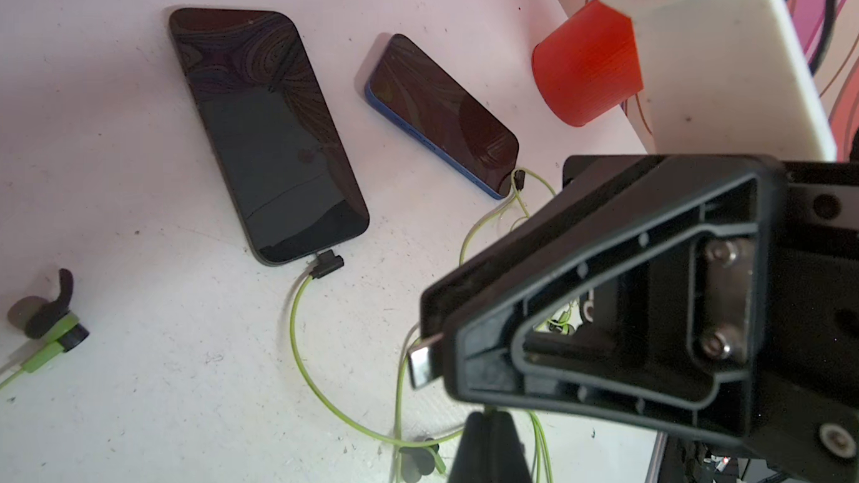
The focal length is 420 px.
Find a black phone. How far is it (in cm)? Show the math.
Location: (247, 68)
Edges: (225, 9), (317, 251)
Span in the image = √((317 - 225)² + (251 - 9)²) = 259 px
Real span ≈ 14.9 cm
Depth = focal length · real span / span in the image = 420 · 14.9 / 259 = 24.2 cm
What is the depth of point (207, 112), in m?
0.23
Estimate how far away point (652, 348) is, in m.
0.11
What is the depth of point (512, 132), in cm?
41.1
